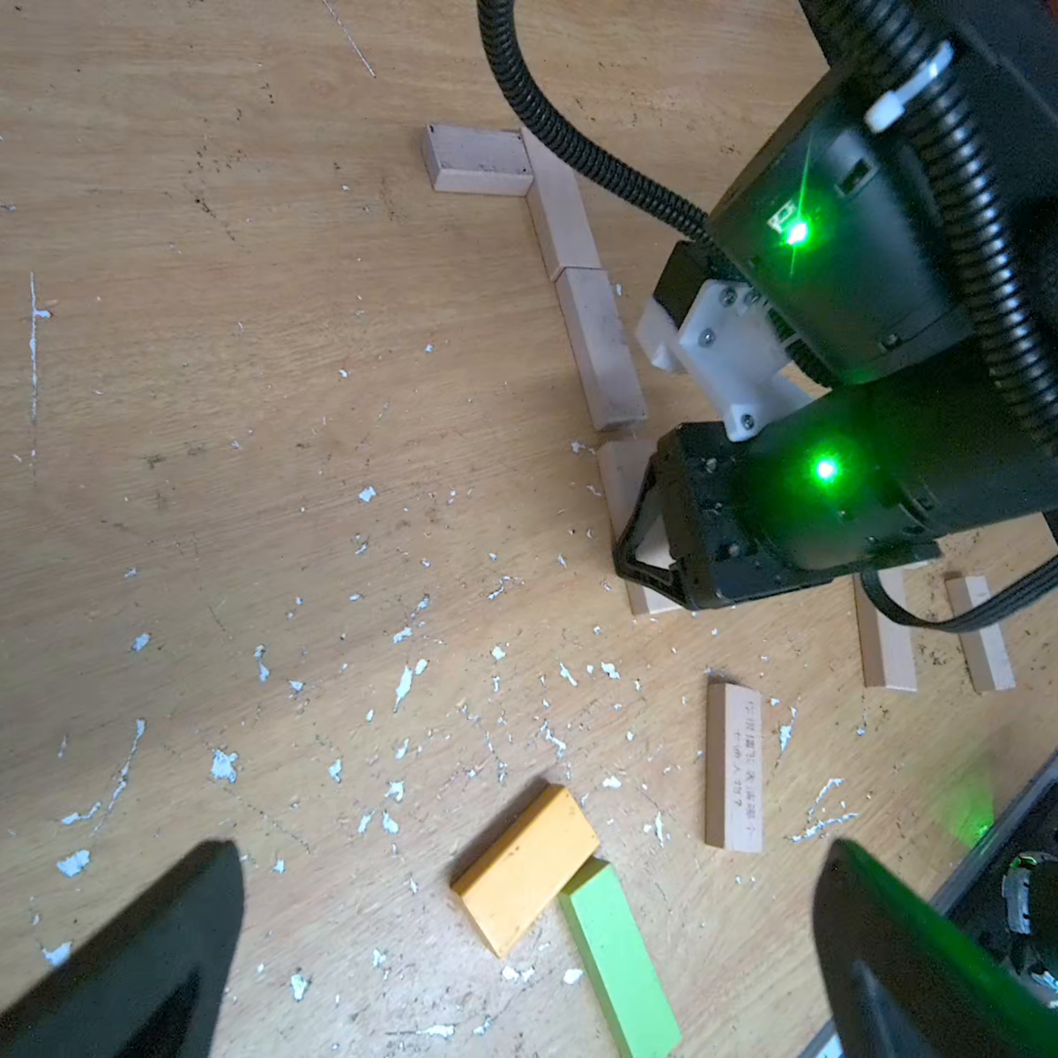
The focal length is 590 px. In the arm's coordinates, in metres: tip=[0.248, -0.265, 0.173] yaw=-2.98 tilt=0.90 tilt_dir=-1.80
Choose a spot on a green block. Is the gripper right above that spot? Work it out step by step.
Green block: at (592, 897)
Spot straight below the gripper: (338, 805)
Offset right in the picture ≈ 0.106 m
Offset up in the picture ≈ -0.037 m
Picture right, in the arm's axes = (cos(yaw), sin(yaw)) = (cos(-2.98), sin(-2.98)) = (-0.987, -0.161)
Picture up, in the arm's axes = (-sin(yaw), cos(yaw)) = (0.161, -0.987)
Move = offset right × picture right + offset up × picture up = 0.106 × (-0.987, -0.161) + (-0.037) × (0.161, -0.987) = (-0.111, 0.019) m
Goal = tip + move = (0.248, -0.265) + (-0.111, 0.019) = (0.137, -0.246) m
Distance to move = √((-0.111)² + 0.019²) = 0.113 m
Lined up (within 0.02 m)? 0.113 ≥ 0.02, so no
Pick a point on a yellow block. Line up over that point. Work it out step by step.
Yellow block: at (544, 846)
Spot straight below the gripper: (338, 805)
Offset right in the picture ≈ 0.082 m
Offset up in the picture ≈ -0.016 m
Picture right, in the arm's axes = (cos(yaw), sin(yaw)) = (cos(-2.98), sin(-2.98)) = (-0.987, -0.161)
Picture up, in the arm's axes = (-sin(yaw), cos(yaw)) = (0.161, -0.987)
Move = offset right × picture right + offset up × picture up = 0.082 × (-0.987, -0.161) + (-0.016) × (0.161, -0.987) = (-0.084, 0.003) m
Goal = tip + move = (0.248, -0.265) + (-0.084, 0.003) = (0.164, -0.262) m
Distance to move = √((-0.084)² + 0.003²) = 0.084 m
Lined up to begin with (within 0.02 m)? 0.084 ≥ 0.02, so no
